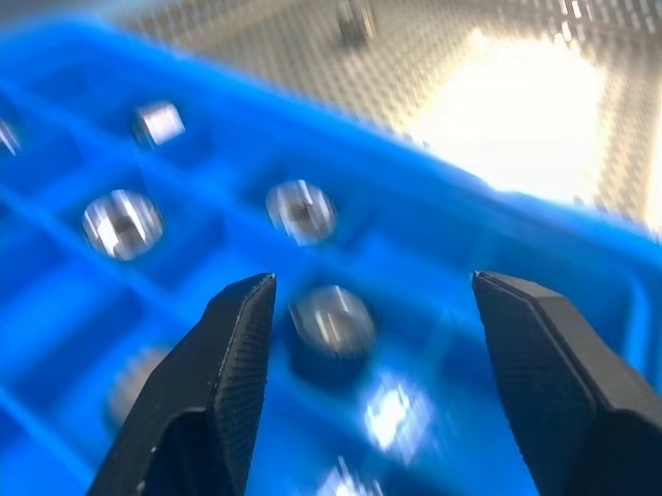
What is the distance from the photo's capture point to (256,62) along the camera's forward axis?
1.255 feet

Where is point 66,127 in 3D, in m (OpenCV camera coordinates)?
(-0.133, -0.063, 0.199)

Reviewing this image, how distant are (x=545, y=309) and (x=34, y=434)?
0.14 meters

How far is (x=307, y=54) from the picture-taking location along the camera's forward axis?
39.6cm

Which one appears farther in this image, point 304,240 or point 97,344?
point 304,240

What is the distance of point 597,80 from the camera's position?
0.37m

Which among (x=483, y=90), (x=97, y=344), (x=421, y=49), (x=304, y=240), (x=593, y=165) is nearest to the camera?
(x=97, y=344)

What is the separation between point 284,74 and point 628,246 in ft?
1.03

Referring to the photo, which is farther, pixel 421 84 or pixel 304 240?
pixel 421 84

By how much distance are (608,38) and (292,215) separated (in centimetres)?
45.6

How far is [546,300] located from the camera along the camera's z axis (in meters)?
0.08

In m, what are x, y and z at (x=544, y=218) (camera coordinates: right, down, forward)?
(0.079, -0.012, 0.149)

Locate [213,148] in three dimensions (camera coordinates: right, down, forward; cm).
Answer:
(-6.3, -5.5, 21.5)

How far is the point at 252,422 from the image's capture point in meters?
0.08

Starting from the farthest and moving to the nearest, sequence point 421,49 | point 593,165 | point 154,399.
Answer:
point 421,49 > point 593,165 > point 154,399

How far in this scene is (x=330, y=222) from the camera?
7.19 inches

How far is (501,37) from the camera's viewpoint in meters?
0.43

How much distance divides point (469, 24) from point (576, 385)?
499 millimetres

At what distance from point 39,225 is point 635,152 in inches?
15.03

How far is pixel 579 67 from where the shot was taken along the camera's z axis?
0.39 m

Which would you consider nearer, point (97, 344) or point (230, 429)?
point (230, 429)

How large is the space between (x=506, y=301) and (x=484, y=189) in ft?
0.28

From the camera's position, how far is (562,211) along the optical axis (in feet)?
0.49
